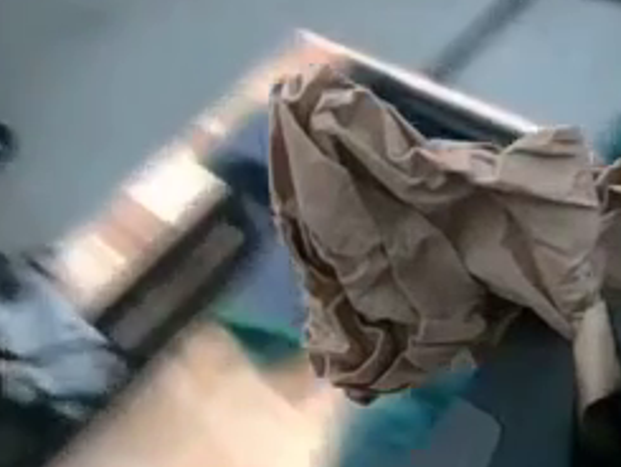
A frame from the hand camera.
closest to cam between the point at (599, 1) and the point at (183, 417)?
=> the point at (183, 417)
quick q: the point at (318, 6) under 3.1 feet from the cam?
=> no
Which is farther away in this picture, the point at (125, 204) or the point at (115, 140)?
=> the point at (115, 140)
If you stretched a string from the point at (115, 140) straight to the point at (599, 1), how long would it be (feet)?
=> about 4.3 feet
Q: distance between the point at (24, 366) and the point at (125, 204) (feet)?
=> about 0.6 feet
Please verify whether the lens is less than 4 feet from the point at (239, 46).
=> no
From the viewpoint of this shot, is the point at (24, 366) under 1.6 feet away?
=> no
